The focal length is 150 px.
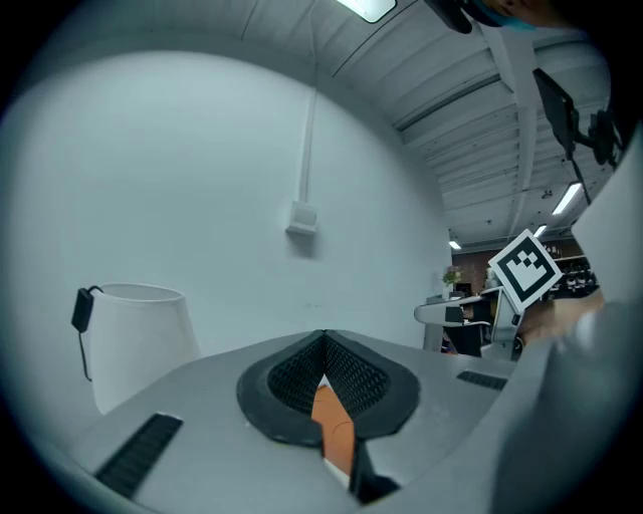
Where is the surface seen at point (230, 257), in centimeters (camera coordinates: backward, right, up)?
(-35.1, -23.6, -0.2)

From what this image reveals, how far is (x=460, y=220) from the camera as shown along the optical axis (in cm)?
280.2

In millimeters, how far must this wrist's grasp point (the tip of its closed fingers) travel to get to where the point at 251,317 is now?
338

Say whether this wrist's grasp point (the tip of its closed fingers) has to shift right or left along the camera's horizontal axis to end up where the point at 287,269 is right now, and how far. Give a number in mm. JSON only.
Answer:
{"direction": "left", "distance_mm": 111}

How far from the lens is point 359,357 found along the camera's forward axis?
72mm

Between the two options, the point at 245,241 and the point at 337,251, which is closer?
the point at 245,241

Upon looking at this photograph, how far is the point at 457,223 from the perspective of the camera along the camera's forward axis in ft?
9.763

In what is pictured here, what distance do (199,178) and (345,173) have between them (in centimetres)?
54.7

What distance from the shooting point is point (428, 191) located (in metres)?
1.283

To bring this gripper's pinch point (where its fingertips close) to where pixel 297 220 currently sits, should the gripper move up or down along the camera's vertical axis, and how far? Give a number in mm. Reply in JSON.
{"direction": "up", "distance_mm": 157}

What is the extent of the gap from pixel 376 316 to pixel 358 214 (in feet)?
1.501

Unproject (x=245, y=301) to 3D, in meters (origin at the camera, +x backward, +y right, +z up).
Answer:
(-0.360, -0.201, -0.118)

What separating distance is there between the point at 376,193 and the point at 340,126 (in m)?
0.405

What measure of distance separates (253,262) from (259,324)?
170 millimetres

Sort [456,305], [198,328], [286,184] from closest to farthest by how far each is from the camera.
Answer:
[456,305], [198,328], [286,184]

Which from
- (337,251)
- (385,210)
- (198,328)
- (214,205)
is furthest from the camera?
(385,210)

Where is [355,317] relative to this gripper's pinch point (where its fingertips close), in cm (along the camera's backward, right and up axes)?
(-44.6, 11.6, -18.5)

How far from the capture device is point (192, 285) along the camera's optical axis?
0.962 ft

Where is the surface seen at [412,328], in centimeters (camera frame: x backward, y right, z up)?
(-81.1, 55.8, -45.3)

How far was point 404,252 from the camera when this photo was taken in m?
0.814

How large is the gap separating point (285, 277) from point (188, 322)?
0.273 m

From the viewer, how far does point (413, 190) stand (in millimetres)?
1033

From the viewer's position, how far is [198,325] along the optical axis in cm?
28.7

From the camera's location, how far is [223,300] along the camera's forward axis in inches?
13.01

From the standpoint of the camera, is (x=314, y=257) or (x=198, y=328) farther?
(x=314, y=257)

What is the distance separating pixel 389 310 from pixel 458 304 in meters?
0.604

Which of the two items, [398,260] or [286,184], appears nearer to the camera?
[286,184]
